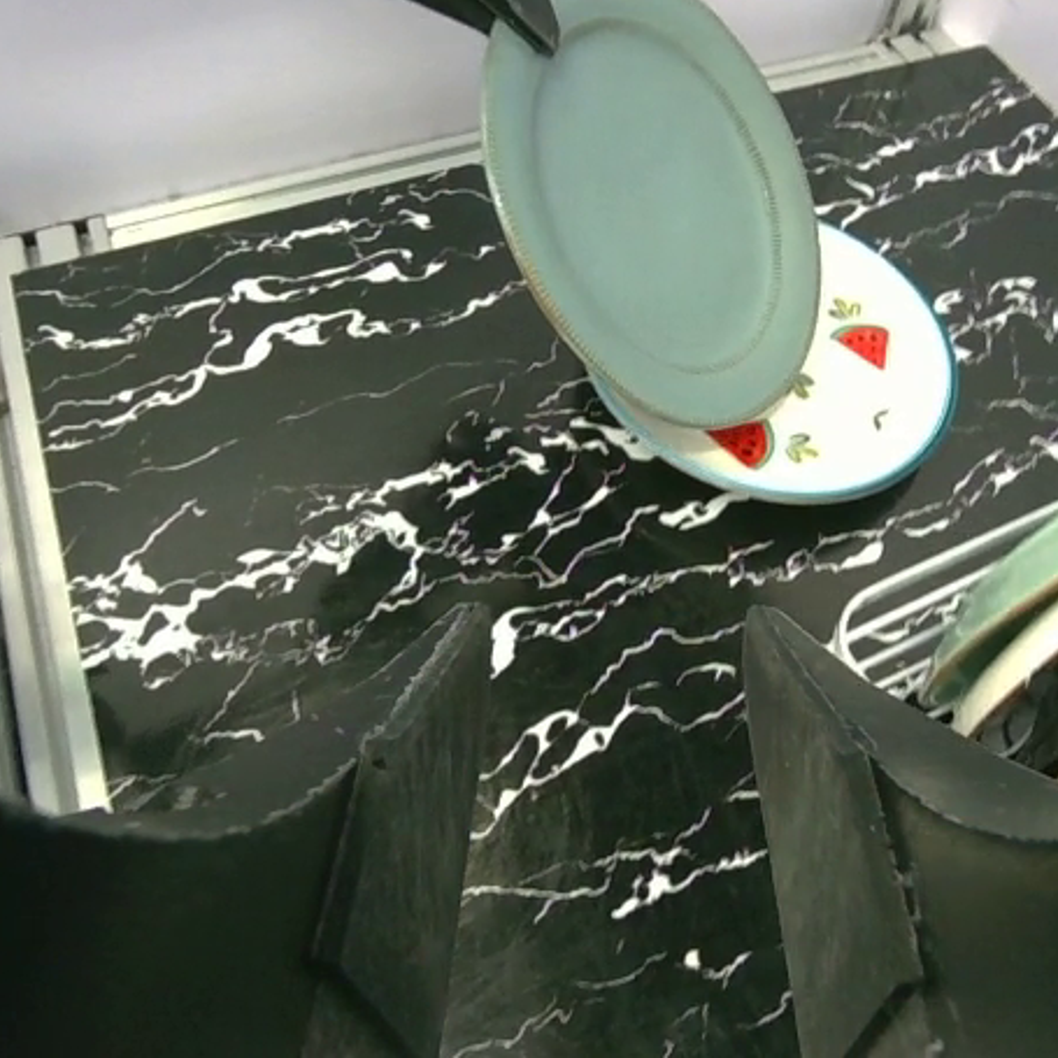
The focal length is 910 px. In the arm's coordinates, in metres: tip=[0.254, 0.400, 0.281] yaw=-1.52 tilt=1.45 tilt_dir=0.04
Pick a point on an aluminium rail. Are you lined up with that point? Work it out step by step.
Aluminium rail: at (3, 498)
Where the gripper would land if lowered vertically: (568, 911)
Offset right in the image ~ -0.287 m
Offset up in the image ~ 0.188 m
Image right, in the arm's axes = (cos(yaw), sin(yaw)) = (cos(-1.52), sin(-1.52)) = (0.051, -0.999)
Image up, in the arm's axes = (-sin(yaw), cos(yaw)) = (0.999, 0.051)
Move = offset right * image right + offset up * image up = -0.287 * (0.051, -0.999) + 0.188 * (0.999, 0.051) = (0.173, 0.296) m
New position = tip + move = (0.254, 0.400) + (0.173, 0.296) = (0.427, 0.696) m
Length of the move = sqrt(0.173**2 + 0.296**2) = 0.343 m
Lined up (within 0.02 m)? 0.343 >= 0.02, so no
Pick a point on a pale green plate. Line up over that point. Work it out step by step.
Pale green plate: at (652, 184)
Where the gripper would land if lowered vertically: (568, 911)
Offset right in the image ~ 0.026 m
Offset up in the image ~ 0.283 m
Image right, in the arm's axes = (cos(yaw), sin(yaw)) = (cos(-1.52), sin(-1.52)) = (0.051, -0.999)
Image up, in the arm's axes = (-sin(yaw), cos(yaw)) = (0.999, 0.051)
Move = offset right * image right + offset up * image up = 0.026 * (0.051, -0.999) + 0.283 * (0.999, 0.051) = (0.284, -0.012) m
New position = tip + move = (0.254, 0.400) + (0.284, -0.012) = (0.538, 0.388) m
Length of the move = sqrt(0.284**2 + (-0.012)**2) = 0.284 m
Lined up before the move (within 0.02 m)? 0.284 >= 0.02, so no
